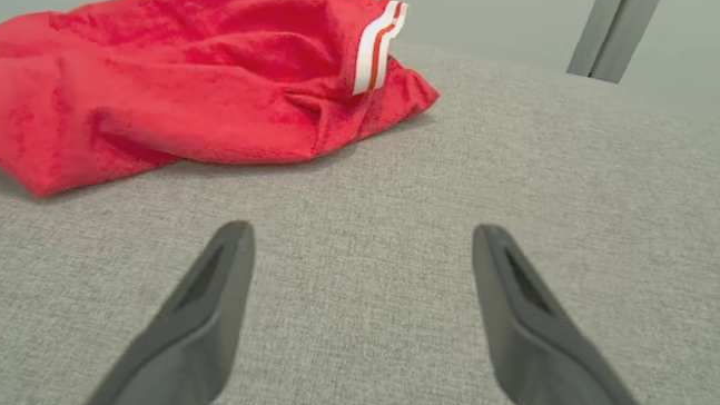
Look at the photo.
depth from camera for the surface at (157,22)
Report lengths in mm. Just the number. 348
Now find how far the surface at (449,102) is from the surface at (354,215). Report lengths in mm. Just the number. 139
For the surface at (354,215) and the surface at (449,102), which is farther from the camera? surface at (449,102)
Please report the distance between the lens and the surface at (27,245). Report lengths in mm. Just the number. 220
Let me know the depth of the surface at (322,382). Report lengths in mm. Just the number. 192
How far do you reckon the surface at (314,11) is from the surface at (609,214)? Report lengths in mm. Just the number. 196
